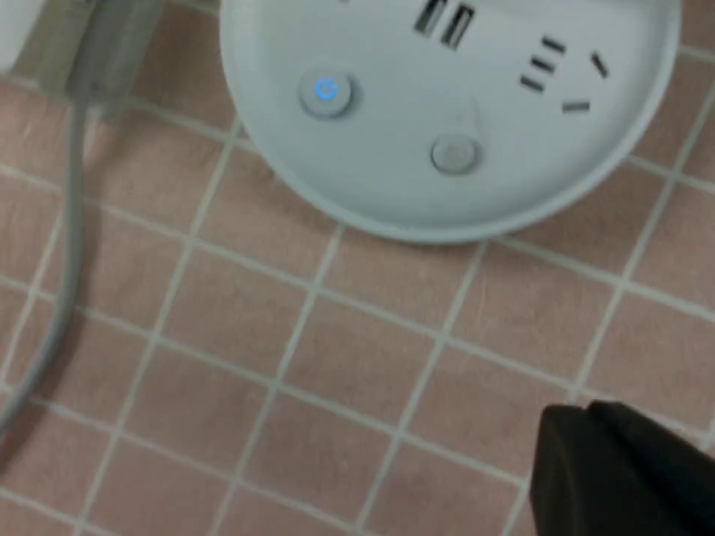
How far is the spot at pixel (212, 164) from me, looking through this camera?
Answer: 0.237 m
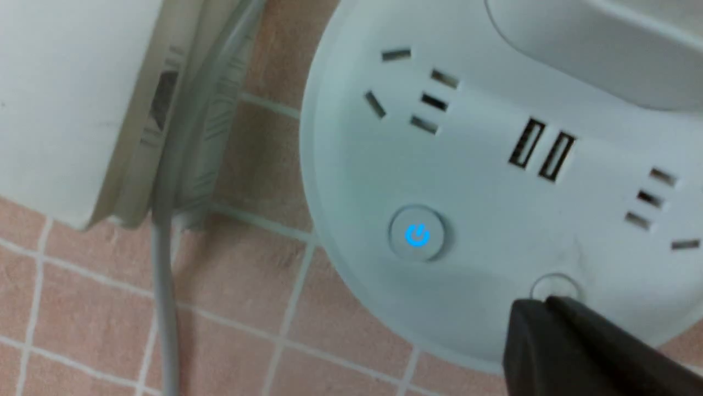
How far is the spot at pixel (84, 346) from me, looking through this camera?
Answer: 0.193 m
